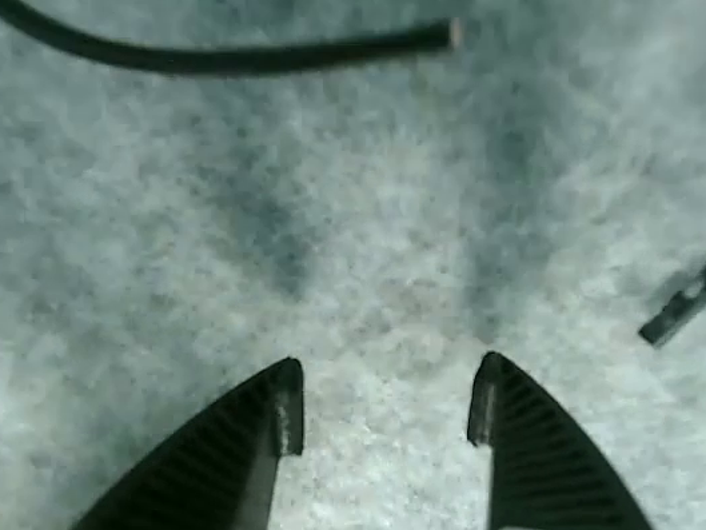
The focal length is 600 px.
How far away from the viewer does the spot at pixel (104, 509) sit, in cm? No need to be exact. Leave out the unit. 8
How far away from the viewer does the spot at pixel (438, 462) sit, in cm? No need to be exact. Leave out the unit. 15
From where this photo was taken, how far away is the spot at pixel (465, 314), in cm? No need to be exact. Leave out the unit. 13
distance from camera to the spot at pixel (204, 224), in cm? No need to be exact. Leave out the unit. 12
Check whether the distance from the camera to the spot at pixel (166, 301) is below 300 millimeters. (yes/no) Yes
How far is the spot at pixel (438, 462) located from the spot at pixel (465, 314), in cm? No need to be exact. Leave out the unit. 5
